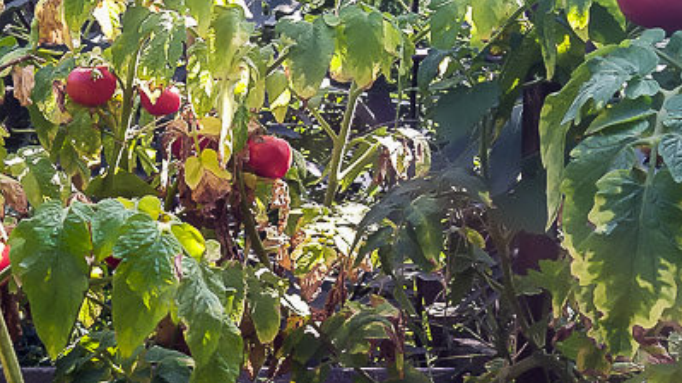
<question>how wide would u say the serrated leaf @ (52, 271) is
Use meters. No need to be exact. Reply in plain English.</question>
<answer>The serrated leaf @ (52, 271) has a width of 0.05 meters.</answer>
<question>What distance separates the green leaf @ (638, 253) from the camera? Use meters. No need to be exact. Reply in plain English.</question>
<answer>Looking through the camera, the green leaf @ (638, 253) is about 1.04 meters away.</answer>
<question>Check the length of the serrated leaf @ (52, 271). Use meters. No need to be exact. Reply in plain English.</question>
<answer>Judging from the image, the serrated leaf @ (52, 271) is about 0.10 meters long.</answer>
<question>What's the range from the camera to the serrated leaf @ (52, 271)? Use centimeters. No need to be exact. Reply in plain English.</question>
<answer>In this image, the depth of the serrated leaf @ (52, 271) is roughly 105 centimeters.</answer>
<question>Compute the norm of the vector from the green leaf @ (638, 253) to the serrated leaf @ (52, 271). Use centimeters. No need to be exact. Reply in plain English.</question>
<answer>As the crow flies, the green leaf @ (638, 253) to the serrated leaf @ (52, 271) is 39 centimeters.</answer>
